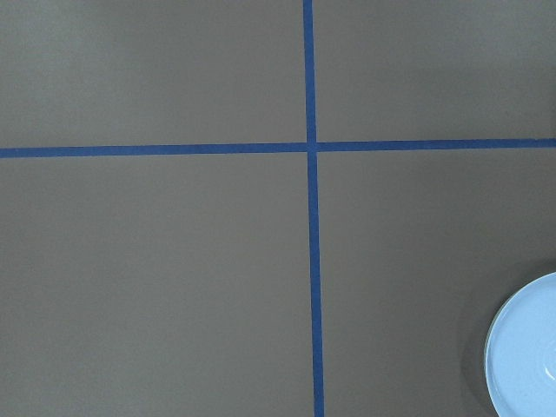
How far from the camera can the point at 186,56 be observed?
419 mm

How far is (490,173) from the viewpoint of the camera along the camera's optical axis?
41.5 centimetres

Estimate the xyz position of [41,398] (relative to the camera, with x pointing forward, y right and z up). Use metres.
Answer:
(0.400, -0.236, -0.188)

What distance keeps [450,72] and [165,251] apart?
347mm

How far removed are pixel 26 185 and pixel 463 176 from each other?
17.63 inches

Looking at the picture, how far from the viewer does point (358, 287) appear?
408mm

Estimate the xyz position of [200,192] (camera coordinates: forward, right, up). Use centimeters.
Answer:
(41.2, -7.9, 1.8)

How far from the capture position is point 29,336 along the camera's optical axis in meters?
0.403

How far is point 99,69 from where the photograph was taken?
0.418 meters

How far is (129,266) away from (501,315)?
37.1 centimetres

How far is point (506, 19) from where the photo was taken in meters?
0.423

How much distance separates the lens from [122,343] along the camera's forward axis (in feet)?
1.323

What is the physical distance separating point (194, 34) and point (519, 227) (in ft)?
1.281

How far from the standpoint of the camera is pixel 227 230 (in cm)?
41.0

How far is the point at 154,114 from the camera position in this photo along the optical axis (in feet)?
1.365

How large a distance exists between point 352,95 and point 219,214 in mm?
184

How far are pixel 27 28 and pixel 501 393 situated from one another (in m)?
0.609

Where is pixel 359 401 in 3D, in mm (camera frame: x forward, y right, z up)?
(401, 81, -191)
